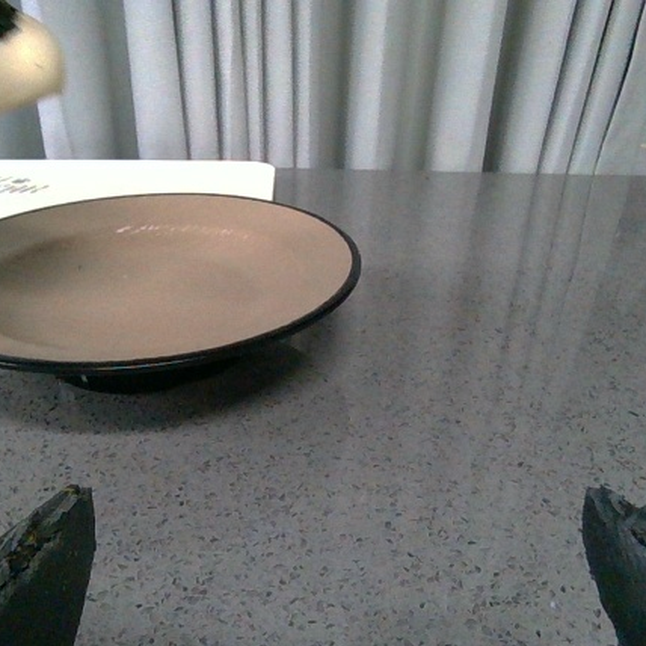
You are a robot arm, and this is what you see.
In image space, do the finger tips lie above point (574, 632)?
yes
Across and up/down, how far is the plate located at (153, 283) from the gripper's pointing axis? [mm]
left by 81 millimeters, then down by 63 millimeters
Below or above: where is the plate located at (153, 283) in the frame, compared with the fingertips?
above
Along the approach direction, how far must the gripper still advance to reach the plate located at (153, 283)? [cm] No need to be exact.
26 centimeters
